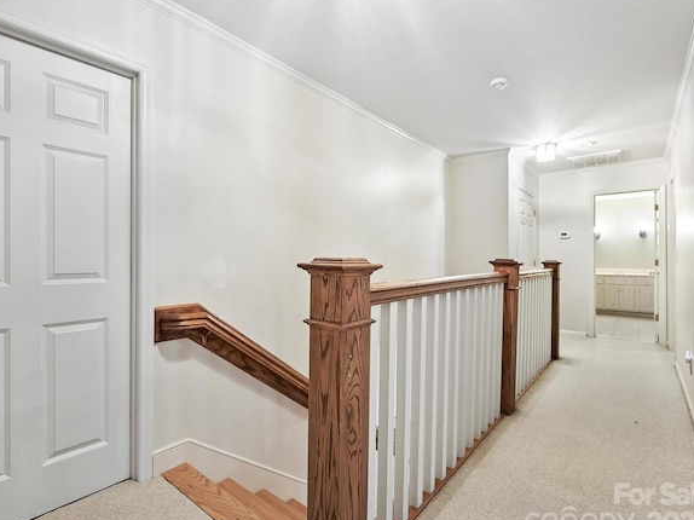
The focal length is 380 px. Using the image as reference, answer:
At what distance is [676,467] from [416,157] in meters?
3.24

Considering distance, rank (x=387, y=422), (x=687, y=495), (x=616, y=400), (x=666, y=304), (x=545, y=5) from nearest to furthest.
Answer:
(x=387, y=422), (x=687, y=495), (x=545, y=5), (x=616, y=400), (x=666, y=304)

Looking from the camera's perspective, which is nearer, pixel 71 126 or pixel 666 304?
pixel 71 126

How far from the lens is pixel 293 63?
250 centimetres

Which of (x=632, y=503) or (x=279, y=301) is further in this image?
(x=279, y=301)

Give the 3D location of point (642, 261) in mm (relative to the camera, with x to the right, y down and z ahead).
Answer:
(5725, 38, 7212)

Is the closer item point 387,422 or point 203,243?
point 387,422

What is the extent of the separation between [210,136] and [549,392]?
291 centimetres

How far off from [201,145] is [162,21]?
0.60 metres

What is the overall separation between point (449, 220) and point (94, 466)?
13.4 feet

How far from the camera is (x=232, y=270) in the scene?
2176 millimetres

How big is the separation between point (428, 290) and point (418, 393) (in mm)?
405

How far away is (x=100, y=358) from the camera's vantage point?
1724mm

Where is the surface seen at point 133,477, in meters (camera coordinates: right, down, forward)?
(-1.02, 1.04, 1.80)

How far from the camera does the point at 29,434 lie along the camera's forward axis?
1.54 meters

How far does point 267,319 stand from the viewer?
93.8 inches

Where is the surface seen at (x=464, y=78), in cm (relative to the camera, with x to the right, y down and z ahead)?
(85, -131, 270)

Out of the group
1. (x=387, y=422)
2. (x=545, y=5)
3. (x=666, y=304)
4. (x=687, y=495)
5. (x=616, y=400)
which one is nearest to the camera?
(x=387, y=422)

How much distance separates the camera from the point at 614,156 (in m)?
4.58

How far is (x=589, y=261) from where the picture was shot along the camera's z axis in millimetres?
5137

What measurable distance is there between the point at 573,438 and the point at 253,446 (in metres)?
1.85

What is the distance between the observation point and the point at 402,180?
3851 mm

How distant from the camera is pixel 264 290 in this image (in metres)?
2.36
